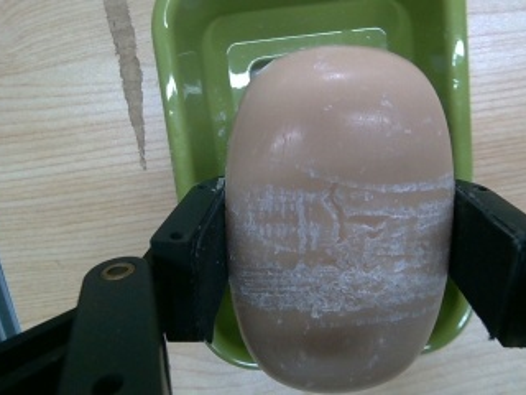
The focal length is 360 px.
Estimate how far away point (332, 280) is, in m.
0.081
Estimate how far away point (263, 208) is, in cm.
8.0
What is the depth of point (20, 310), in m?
0.155
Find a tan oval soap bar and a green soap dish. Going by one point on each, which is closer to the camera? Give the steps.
Tan oval soap bar: pixel (341, 168), depth ≈ 7.6 cm
Green soap dish: pixel (219, 37), depth ≈ 12.6 cm
Compare the depths: 7.6 < 12.6
Closer to the camera: tan oval soap bar
